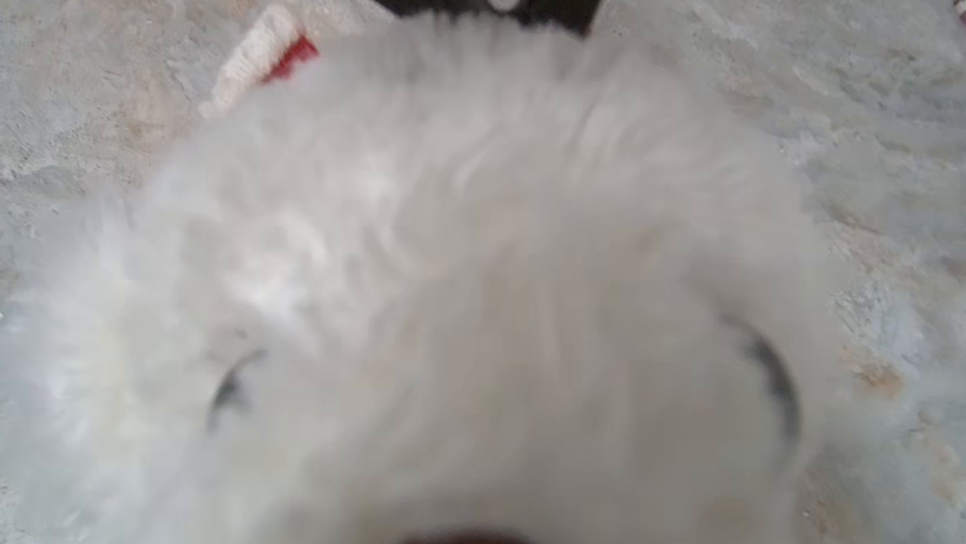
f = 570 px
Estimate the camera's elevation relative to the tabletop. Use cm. 18.4 centimetres.
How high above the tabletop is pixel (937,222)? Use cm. 0.0 centimetres.
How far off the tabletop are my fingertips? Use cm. 7.7 centimetres.
